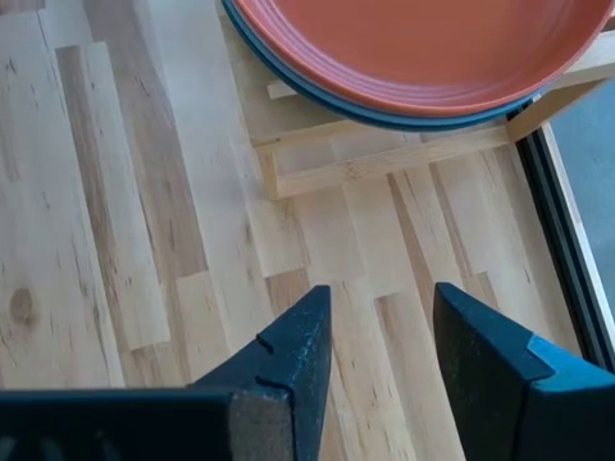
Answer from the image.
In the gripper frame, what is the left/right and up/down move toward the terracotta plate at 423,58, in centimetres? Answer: Right: 2.7 centimetres / up: 6.4 centimetres.
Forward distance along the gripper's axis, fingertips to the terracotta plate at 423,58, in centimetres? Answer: Approximately 11.8 centimetres.
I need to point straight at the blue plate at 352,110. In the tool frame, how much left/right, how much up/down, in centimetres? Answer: Left: 0.7 centimetres / up: 4.1 centimetres.
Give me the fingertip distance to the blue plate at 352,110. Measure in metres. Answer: Approximately 0.104 metres.
